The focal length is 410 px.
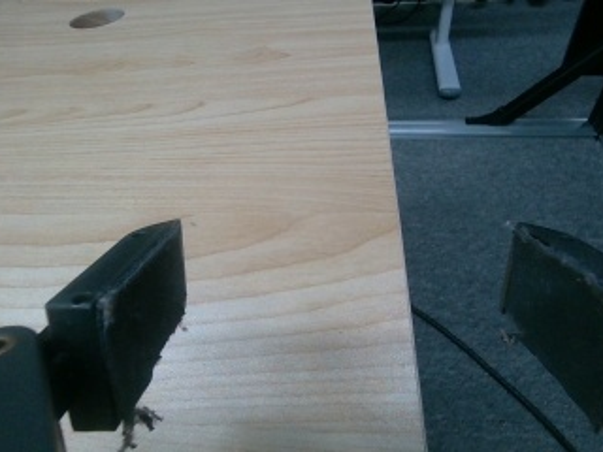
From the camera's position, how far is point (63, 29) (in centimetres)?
36.5

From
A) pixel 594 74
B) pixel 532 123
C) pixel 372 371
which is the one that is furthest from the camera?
pixel 532 123

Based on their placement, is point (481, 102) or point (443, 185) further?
point (481, 102)

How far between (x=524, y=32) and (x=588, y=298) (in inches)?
77.17

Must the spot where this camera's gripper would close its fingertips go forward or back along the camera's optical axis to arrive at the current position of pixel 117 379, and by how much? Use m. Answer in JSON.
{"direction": "back", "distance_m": 0.044}

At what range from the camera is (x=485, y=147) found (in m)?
1.169

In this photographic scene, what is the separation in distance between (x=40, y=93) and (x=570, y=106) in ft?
4.652

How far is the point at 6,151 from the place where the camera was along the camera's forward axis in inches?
9.18

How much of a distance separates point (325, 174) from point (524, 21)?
1.977 metres

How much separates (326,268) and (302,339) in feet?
0.101

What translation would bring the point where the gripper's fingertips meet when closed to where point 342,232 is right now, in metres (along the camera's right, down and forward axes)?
(0.008, -0.004, 0.057)

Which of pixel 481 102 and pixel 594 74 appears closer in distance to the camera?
pixel 594 74

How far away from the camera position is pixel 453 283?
2.856 feet

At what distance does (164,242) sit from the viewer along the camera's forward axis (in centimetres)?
8.5

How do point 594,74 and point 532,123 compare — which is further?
point 532,123

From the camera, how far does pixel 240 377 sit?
13.0 cm

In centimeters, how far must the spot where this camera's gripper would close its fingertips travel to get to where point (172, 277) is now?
4.4

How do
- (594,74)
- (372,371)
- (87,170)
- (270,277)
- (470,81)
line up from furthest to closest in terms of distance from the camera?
(470,81)
(594,74)
(87,170)
(270,277)
(372,371)

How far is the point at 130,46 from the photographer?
32.2cm

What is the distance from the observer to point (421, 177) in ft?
3.630

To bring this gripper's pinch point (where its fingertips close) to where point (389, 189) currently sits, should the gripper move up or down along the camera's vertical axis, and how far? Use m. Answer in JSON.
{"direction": "up", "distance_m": 0.023}

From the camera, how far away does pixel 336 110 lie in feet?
0.764

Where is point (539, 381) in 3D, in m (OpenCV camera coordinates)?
(0.421, 0.274, 0.716)

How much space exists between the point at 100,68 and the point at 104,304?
29.1 centimetres

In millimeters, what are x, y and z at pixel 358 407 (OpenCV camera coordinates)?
(17, 54, 120)

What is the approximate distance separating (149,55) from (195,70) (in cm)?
5.2

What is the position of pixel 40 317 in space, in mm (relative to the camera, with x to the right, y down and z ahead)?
(-97, 34, 152)
